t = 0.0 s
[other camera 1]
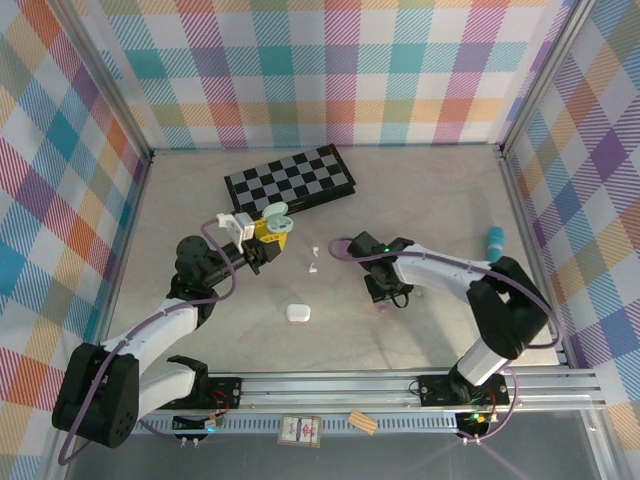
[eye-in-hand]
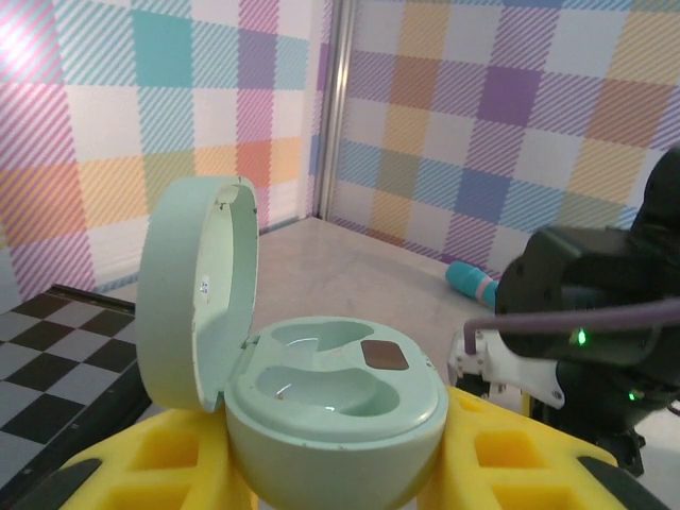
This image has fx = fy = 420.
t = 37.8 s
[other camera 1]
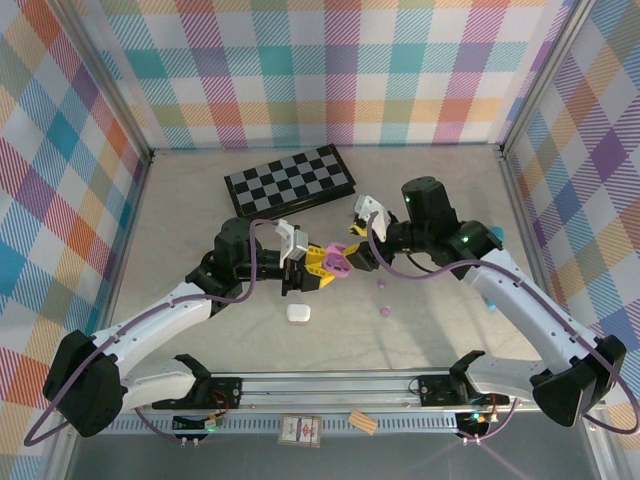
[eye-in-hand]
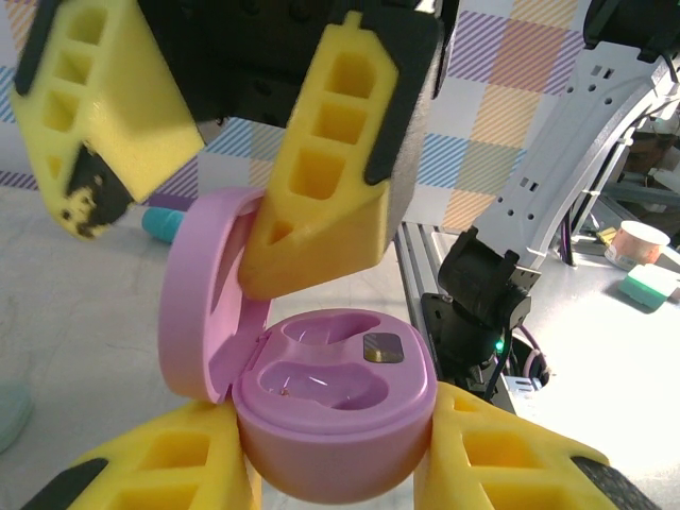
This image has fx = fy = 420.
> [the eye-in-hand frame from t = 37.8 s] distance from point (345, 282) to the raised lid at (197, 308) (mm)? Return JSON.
{"result_mm": 511}
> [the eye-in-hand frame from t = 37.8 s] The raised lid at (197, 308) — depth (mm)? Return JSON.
{"result_mm": 69}
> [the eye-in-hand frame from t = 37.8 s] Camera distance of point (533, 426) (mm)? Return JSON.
{"result_mm": 72}
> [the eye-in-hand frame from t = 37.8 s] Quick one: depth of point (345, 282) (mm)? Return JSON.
{"result_mm": 578}
